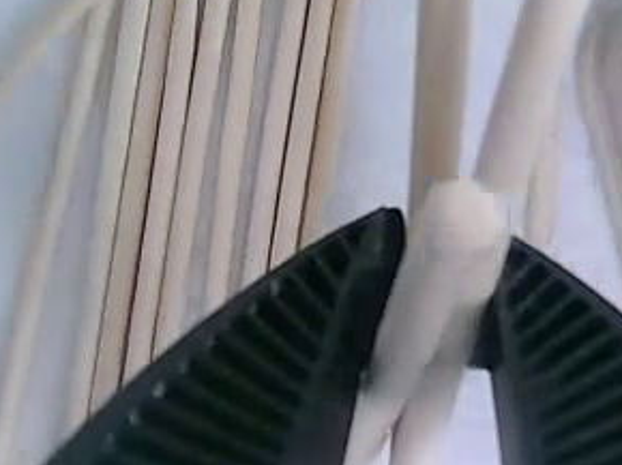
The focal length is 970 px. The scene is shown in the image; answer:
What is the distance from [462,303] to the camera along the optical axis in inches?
4.87

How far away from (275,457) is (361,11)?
153mm

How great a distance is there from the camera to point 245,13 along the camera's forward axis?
22.7 centimetres

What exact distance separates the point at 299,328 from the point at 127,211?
0.126 metres

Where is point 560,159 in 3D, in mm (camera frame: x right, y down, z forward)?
(61, -17, 233)

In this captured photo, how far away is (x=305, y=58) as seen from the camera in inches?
9.02

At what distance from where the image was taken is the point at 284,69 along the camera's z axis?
0.228 meters

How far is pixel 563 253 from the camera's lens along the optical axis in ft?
0.775

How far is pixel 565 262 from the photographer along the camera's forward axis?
236 mm

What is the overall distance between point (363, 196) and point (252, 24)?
4.9 cm

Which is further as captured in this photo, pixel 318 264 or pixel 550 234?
pixel 550 234

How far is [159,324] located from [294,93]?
0.204 ft

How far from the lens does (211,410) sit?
0.102 m

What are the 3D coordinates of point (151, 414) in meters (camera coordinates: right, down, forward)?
(-0.015, 0.017, 0.101)

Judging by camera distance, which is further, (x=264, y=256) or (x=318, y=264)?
(x=264, y=256)

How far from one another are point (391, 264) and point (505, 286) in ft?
0.055

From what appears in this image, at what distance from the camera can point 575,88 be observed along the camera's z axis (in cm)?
23.1

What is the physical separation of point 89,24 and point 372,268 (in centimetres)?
12.9

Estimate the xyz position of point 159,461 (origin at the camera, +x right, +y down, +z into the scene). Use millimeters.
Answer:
(-14, 21, 97)

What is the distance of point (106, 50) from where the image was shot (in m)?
0.229
